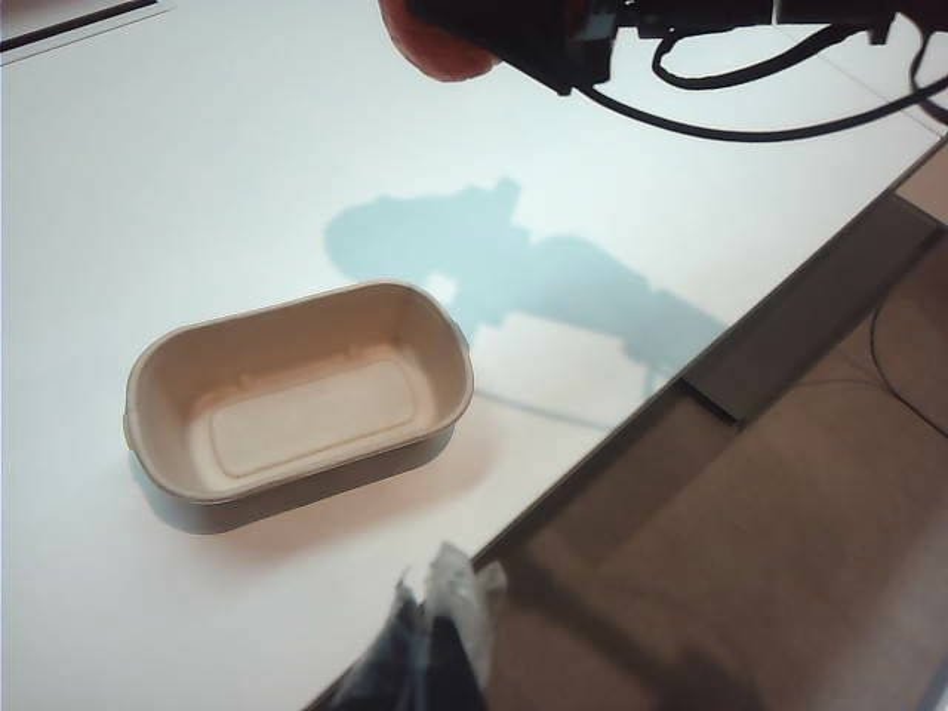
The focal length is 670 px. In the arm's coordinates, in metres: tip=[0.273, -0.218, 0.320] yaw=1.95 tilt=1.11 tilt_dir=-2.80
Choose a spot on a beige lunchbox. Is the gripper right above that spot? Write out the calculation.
Beige lunchbox: pixel (148, 378)
Where the gripper would land: below the picture
Gap right in the picture ≈ -0.165 m
Gap up in the picture ≈ 0.181 m
Picture right, in the arm's axes = (cos(yaw), sin(yaw)) = (cos(1.95), sin(1.95)) = (-0.370, 0.929)
Picture up, in the arm's axes = (-sin(yaw), cos(yaw)) = (-0.929, -0.370)
Move = gap right × picture right + gap up × picture up = -0.165 × (-0.370, 0.929) + 0.181 × (-0.929, -0.370) = (-0.107, -0.220) m
New position = tip + move = (0.273, -0.218) + (-0.107, -0.220) = (0.166, -0.438) m
Length of the move = √((-0.107)² + (-0.220)²) = 0.245 m
Lined up (within 0.02 m)? 0.245 ≥ 0.02, so no
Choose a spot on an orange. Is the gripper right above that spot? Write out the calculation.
Orange: pixel (437, 43)
Where the gripper would land: below the picture
Gap right in the picture ≈ -0.013 m
Gap up in the picture ≈ 0.282 m
Picture right, in the arm's axes = (cos(yaw), sin(yaw)) = (cos(1.95), sin(1.95)) = (-0.370, 0.929)
Picture up, in the arm's axes = (-sin(yaw), cos(yaw)) = (-0.929, -0.370)
Move = gap right × picture right + gap up × picture up = -0.013 × (-0.370, 0.929) + 0.282 × (-0.929, -0.370) = (-0.257, -0.116) m
New position = tip + move = (0.273, -0.218) + (-0.257, -0.116) = (0.016, -0.334) m
Length of the move = √((-0.257)² + (-0.116)²) = 0.282 m
Lined up (within 0.02 m)? 0.282 ≥ 0.02, so no
